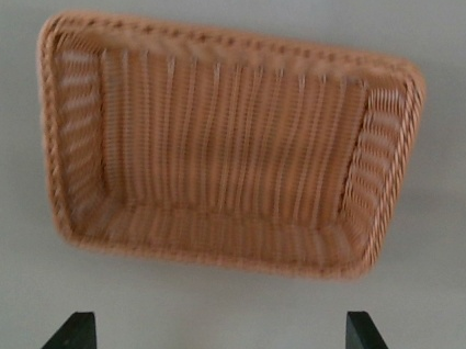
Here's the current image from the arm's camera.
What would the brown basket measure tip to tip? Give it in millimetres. 339 mm
